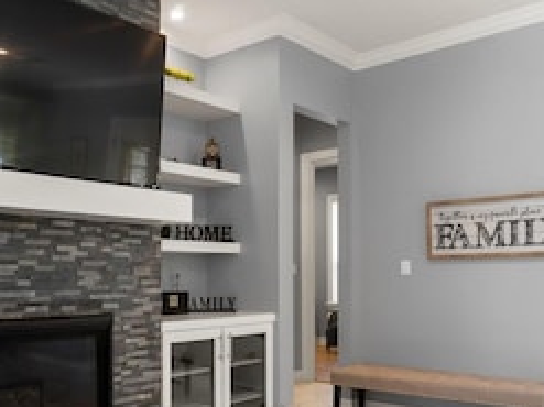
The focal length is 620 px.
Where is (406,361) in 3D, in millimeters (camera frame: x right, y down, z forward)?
(991, 1258, 5148)

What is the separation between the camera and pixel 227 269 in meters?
4.89

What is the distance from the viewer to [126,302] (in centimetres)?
337

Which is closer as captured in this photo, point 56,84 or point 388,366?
point 56,84

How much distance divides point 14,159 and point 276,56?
2.57 m

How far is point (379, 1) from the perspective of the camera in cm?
470

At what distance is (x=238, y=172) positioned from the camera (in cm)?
492

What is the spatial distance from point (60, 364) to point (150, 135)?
1.35 m

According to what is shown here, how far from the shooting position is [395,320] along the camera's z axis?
5.25m

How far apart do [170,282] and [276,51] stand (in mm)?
1839

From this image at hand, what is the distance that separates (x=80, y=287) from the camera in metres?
3.11

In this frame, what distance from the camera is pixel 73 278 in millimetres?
3079

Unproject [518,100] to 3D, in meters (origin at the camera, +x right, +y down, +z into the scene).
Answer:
(1.58, -0.65, 4.99)

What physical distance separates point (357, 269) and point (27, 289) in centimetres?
325

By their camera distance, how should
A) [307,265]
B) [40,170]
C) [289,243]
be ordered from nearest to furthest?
[40,170]
[289,243]
[307,265]

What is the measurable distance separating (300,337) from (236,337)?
3.17m

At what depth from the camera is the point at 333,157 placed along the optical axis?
7.64 m

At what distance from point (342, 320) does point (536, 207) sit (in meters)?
1.64

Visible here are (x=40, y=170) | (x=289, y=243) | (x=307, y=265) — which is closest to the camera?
(x=40, y=170)

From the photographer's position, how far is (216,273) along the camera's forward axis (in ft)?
16.2

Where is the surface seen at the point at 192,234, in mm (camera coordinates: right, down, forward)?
(-619, 240, 4766)

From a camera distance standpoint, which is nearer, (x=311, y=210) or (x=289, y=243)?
(x=289, y=243)

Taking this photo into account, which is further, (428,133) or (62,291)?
(428,133)
